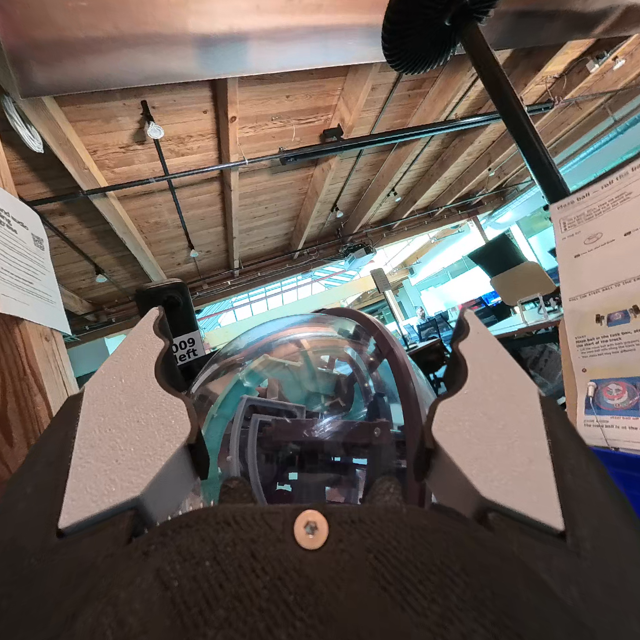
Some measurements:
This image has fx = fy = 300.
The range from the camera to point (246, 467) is 127 millimetres.
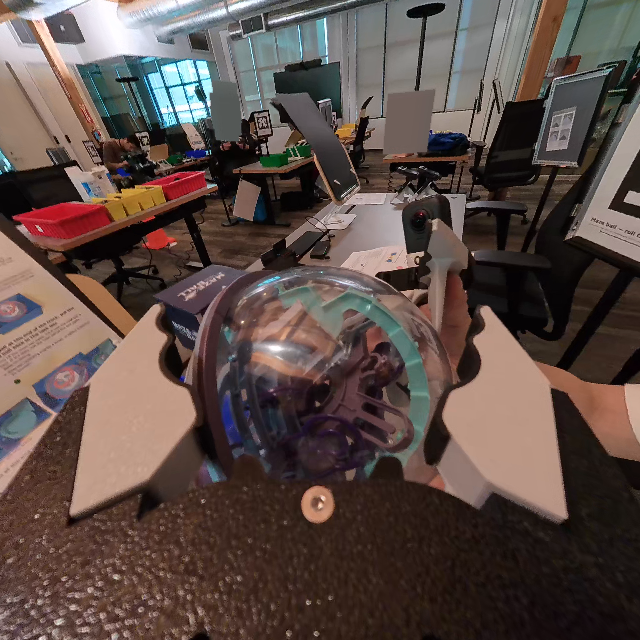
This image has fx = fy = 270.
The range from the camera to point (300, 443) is 111 millimetres.
